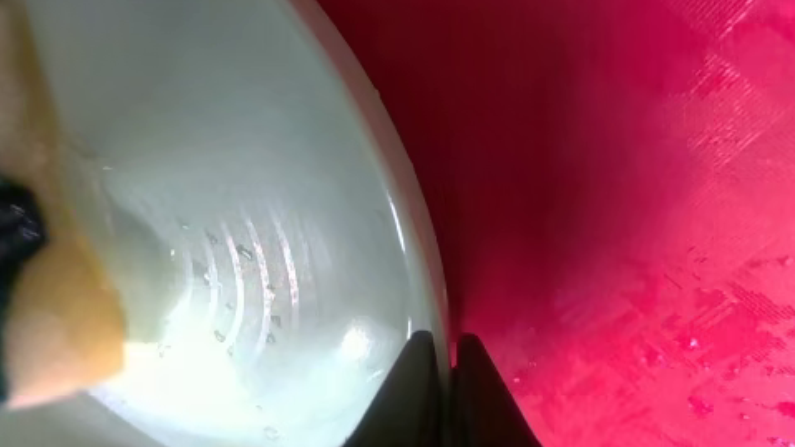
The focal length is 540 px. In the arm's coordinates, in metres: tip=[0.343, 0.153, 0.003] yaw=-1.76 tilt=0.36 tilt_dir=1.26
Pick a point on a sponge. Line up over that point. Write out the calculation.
Sponge: at (19, 346)
Going straight down, the gripper lands at: (460, 324)
Error right in the picture ≈ -0.105 m
Error up in the picture ≈ -0.022 m
Picture right, in the arm's axes = (cos(yaw), sin(yaw)) = (cos(-1.76), sin(-1.76)) = (-0.188, -0.982)
Picture up, in the arm's axes = (-sin(yaw), cos(yaw)) = (0.982, -0.188)
Move = error right · picture right + error up · picture up = -0.105 · (-0.188, -0.982) + (-0.022) · (0.982, -0.188) = (-0.002, 0.107) m
New position = tip + move = (0.343, 0.153) + (-0.002, 0.107) = (0.341, 0.260) m
Distance to move = √((-0.002)² + 0.107²) = 0.107 m
Already lined up (within 0.02 m)? 0.107 ≥ 0.02, so no
